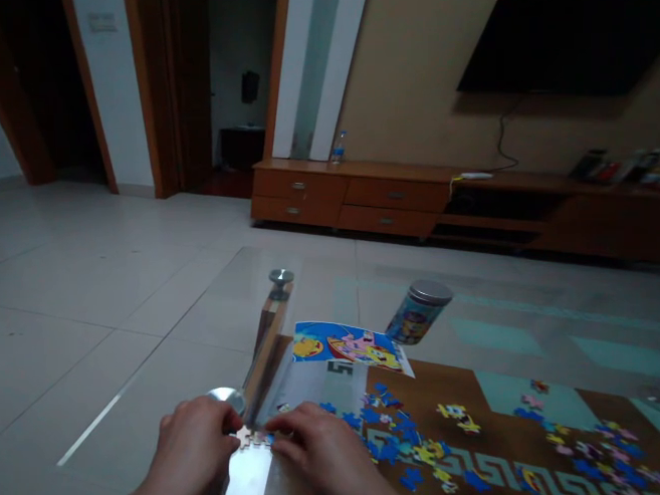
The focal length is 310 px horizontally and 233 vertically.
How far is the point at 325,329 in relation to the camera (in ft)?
1.546

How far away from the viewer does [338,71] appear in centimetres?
175.1

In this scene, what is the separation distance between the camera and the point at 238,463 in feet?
2.015

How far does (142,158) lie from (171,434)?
7.822 ft

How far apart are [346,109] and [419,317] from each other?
1.749 m

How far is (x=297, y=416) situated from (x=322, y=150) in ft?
6.376

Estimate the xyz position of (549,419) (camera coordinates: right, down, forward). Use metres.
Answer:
(0.250, 0.268, 0.411)

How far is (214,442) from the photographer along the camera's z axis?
0.710 feet

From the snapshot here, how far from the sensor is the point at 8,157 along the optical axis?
1.839 m

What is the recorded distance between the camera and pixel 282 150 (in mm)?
1944

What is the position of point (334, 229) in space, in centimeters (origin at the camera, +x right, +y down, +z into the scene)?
(1.1, -12.8, 188.4)

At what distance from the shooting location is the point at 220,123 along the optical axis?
277.9 cm

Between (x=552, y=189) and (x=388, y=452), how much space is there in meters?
1.740

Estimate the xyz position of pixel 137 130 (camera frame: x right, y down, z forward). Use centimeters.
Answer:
(-123.7, -101.5, 192.6)

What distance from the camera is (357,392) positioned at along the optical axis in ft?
1.254

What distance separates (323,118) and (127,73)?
46.64 inches

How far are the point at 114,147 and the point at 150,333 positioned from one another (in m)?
1.883

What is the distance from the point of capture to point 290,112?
1.831 m
